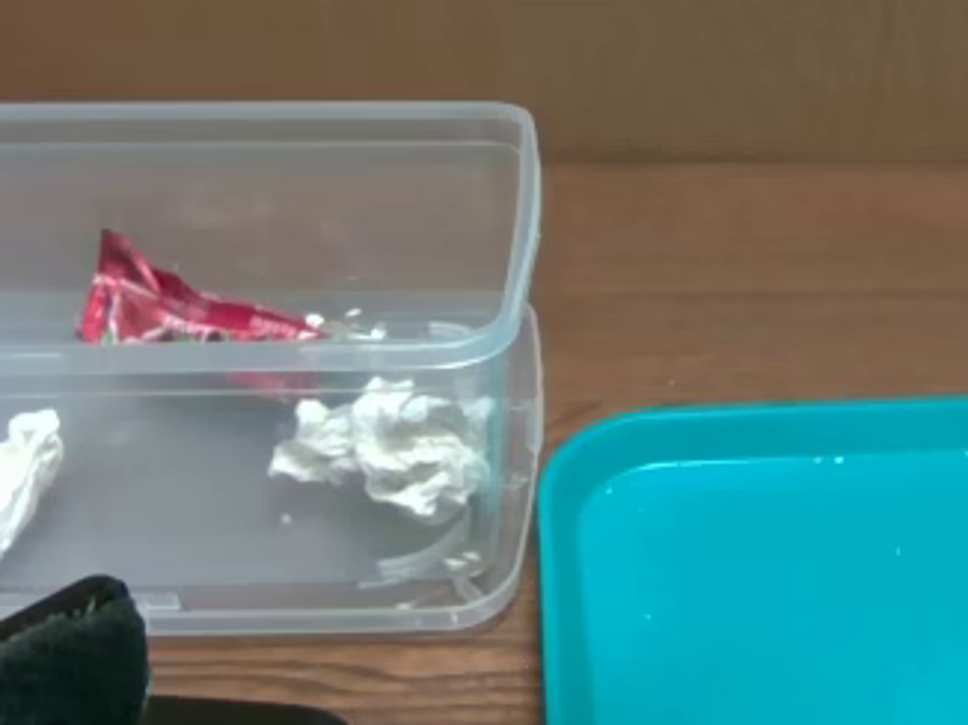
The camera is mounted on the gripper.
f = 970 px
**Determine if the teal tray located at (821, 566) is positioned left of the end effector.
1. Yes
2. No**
2

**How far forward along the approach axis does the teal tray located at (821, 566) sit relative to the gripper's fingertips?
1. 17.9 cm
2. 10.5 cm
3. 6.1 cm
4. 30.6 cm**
1

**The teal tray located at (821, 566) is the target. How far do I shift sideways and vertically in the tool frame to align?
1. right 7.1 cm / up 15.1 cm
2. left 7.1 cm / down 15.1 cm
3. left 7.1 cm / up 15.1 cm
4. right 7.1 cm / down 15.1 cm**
4

